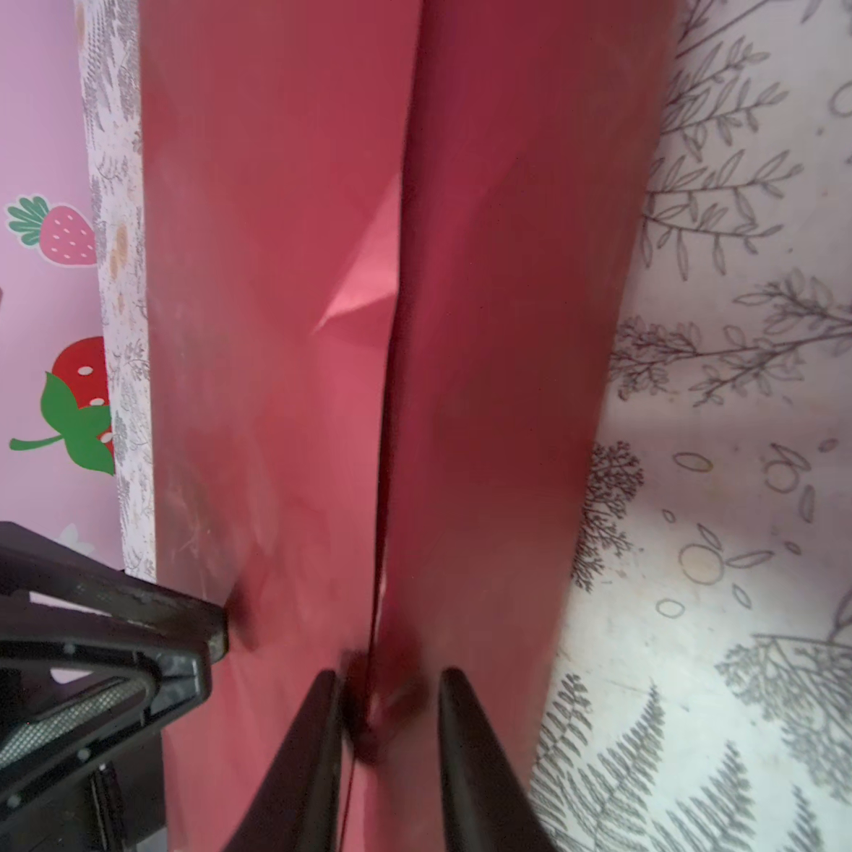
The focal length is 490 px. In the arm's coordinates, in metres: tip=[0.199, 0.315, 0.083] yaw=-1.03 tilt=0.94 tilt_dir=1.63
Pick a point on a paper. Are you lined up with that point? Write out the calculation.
Paper: pixel (821, 691)
Spot straight below the gripper: (387, 700)
Gap right in the picture ≈ 0.053 m
Gap up in the picture ≈ -0.001 m
Picture right, in the arm's axes = (cos(yaw), sin(yaw)) = (cos(-1.03), sin(-1.03)) = (0.515, -0.857)
Picture up, in the arm's axes = (-sin(yaw), cos(yaw)) = (0.857, 0.515)
Move = gap right × picture right + gap up × picture up = 0.053 × (0.515, -0.857) + (-0.001) × (0.857, 0.515) = (0.026, -0.046) m
Target = tip + move = (0.199, 0.315) + (0.026, -0.046) = (0.225, 0.269) m
Length of the move = √(0.026² + (-0.046)²) = 0.053 m
Lined up (within 0.02 m)? 0.053 ≥ 0.02, so no
